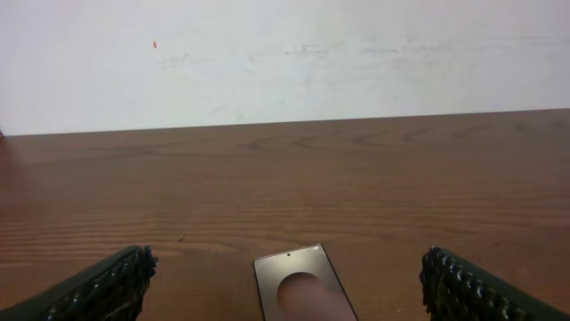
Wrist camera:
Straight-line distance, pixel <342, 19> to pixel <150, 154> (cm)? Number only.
42.4

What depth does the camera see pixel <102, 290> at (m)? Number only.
0.075

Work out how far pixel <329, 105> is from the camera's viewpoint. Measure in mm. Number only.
613

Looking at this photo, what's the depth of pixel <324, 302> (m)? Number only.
0.261

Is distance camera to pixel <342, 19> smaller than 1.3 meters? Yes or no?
yes

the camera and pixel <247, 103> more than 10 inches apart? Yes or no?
yes

